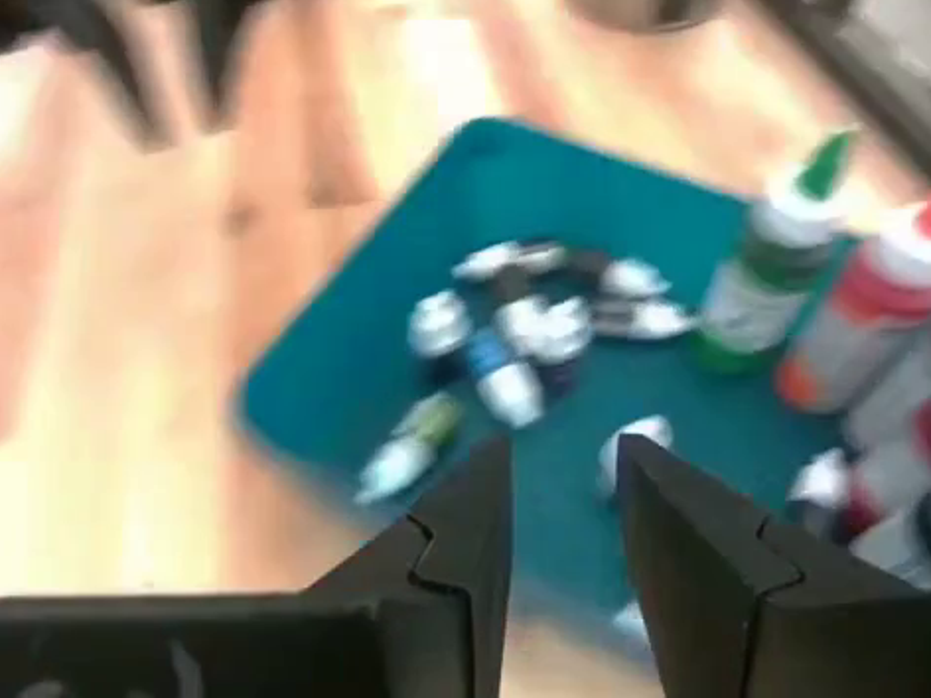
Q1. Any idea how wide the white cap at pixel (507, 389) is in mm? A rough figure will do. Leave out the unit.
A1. 22

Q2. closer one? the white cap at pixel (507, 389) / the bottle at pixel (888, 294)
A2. bottle

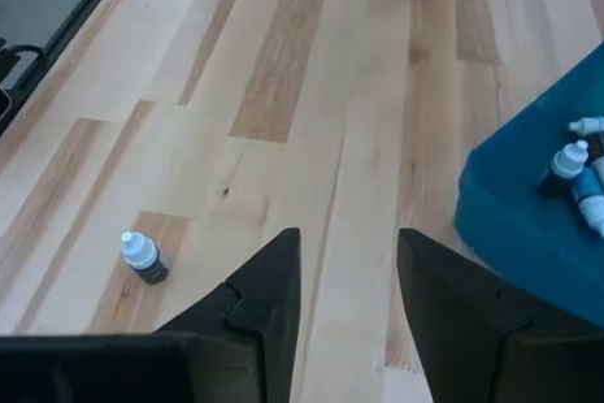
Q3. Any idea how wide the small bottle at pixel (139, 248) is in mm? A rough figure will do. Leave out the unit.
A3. 18

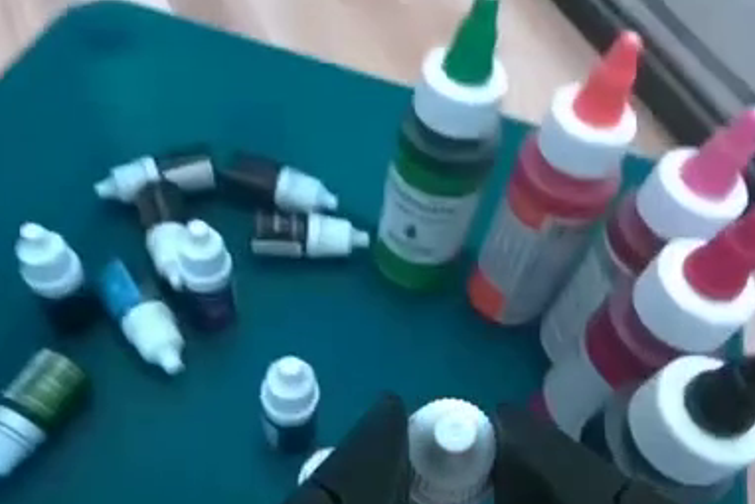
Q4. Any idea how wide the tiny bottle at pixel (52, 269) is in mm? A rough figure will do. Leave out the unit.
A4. 19

